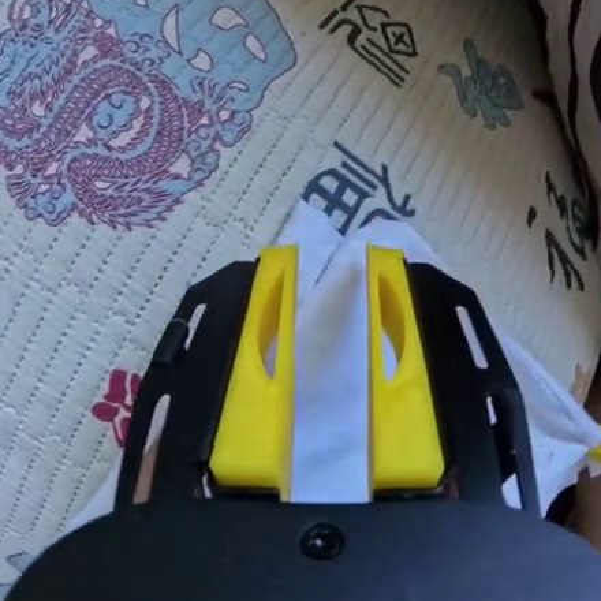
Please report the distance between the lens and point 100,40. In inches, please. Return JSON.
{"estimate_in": 6.7}

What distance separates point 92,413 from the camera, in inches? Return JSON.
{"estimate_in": 6.9}

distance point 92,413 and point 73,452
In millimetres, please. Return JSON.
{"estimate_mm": 25}

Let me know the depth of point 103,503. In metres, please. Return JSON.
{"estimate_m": 0.174}

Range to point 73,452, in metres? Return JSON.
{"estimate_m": 0.170}

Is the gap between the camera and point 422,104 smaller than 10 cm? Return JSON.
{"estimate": false}

